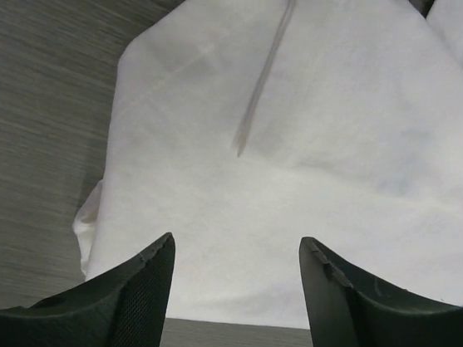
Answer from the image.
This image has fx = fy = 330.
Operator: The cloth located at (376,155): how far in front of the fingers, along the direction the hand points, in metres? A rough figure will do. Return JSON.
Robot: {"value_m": 0.09}
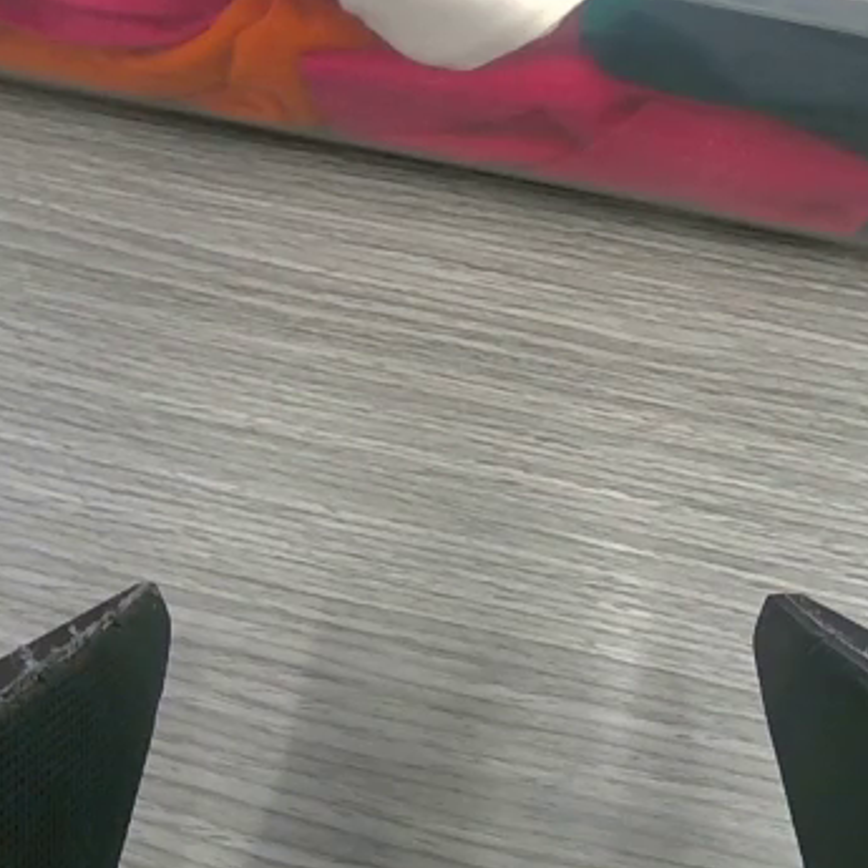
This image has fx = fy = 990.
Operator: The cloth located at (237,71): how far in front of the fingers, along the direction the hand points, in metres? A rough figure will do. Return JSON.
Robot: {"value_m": 0.14}
